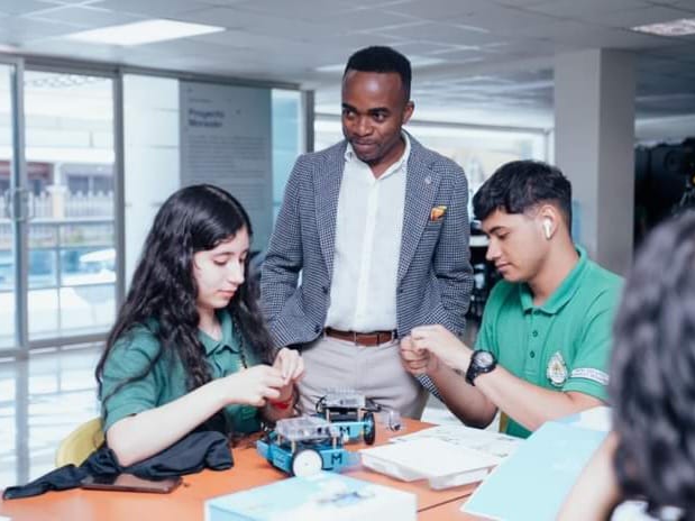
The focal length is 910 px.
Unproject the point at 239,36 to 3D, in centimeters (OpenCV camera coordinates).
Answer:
(-80, -166, 673)

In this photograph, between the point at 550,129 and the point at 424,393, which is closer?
the point at 424,393

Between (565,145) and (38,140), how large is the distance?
459 cm

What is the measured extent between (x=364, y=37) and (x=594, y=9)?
173cm

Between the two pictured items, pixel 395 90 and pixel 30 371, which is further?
pixel 30 371

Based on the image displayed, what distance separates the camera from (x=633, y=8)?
581 cm

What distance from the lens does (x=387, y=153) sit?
2.55 meters

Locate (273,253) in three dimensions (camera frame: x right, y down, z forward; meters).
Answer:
(-0.22, -0.02, 2.67)

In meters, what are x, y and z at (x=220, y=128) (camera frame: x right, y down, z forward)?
(-1.24, -1.29, 8.92)

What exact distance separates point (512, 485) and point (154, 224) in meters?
1.02

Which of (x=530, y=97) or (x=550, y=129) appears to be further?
(x=550, y=129)

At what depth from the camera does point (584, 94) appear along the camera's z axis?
757cm

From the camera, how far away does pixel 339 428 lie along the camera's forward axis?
187cm

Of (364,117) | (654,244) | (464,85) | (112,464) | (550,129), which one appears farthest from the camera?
(550,129)

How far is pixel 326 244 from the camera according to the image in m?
2.54

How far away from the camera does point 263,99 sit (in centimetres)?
933

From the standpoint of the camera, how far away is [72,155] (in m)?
8.36

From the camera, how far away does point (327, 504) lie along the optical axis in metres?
1.25

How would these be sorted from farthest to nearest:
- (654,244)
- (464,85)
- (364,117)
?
1. (464,85)
2. (364,117)
3. (654,244)

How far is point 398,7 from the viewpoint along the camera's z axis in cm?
564

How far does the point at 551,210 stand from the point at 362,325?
0.65m

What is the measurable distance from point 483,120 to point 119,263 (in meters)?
8.31

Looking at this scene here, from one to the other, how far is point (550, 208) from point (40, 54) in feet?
20.9
